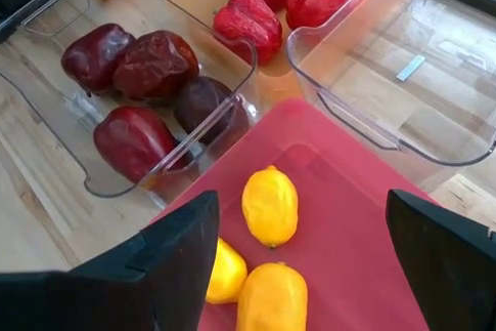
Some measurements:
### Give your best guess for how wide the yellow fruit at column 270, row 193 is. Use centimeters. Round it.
Around 5 cm across.

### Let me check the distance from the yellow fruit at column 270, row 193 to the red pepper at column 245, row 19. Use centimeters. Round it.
They're about 19 cm apart.

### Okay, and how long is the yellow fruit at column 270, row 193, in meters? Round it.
I'd put the yellow fruit at column 270, row 193 at 0.07 m.

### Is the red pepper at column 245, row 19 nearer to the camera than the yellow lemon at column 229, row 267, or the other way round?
The yellow lemon is closest.

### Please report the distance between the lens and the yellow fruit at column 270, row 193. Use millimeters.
About 277 mm from the camera.

